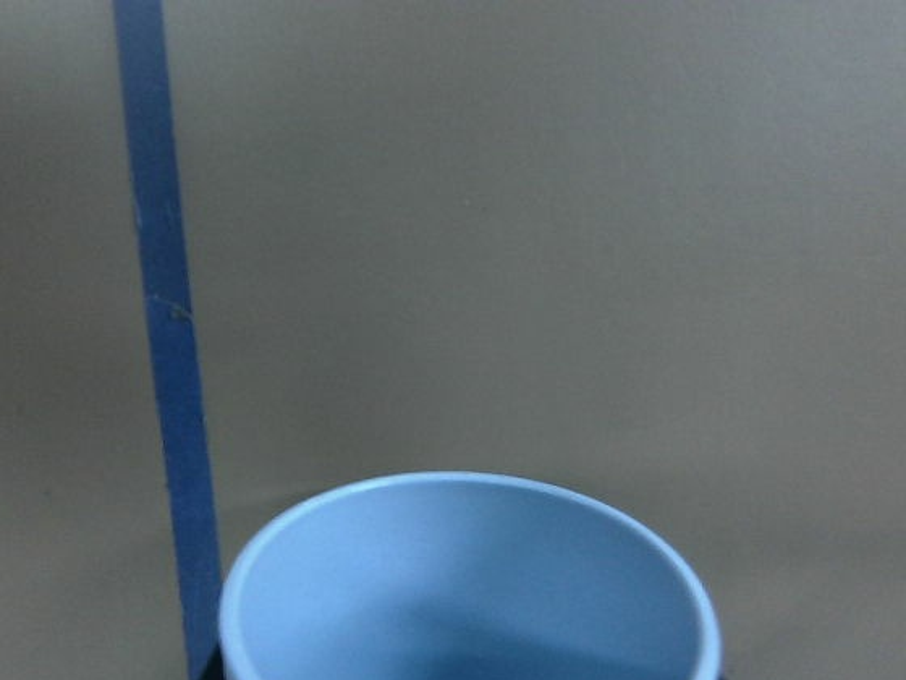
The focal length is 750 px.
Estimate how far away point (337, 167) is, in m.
0.164
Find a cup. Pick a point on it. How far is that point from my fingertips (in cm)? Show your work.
Where the fingertips would meet: pixel (447, 662), depth ≈ 16.0 cm
Cup: pixel (426, 624), depth ≈ 15.0 cm
Forward = object depth − fingertip depth = 15.0 − 16.0 = -1.0 cm
Right of the fingertips ≈ -0.5 cm
Down from the fingertips ≈ -1.1 cm
Straight-line distance = √(forward² + right² + down²) = √((-1.0)² + (-0.5)² + (-1.1)²) = 1.6 cm
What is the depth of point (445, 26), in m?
0.162
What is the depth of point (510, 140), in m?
0.167
